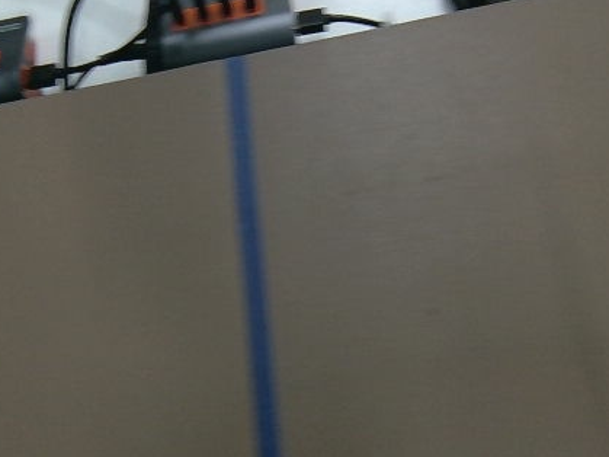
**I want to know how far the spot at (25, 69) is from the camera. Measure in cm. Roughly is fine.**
43 cm

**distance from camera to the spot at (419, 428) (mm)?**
277 mm

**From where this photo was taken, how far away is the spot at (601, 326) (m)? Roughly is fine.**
0.28 m

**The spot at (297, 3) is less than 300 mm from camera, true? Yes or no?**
No

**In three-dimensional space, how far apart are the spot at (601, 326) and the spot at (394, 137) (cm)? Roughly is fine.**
12 cm

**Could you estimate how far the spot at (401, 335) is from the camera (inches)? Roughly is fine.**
11 in

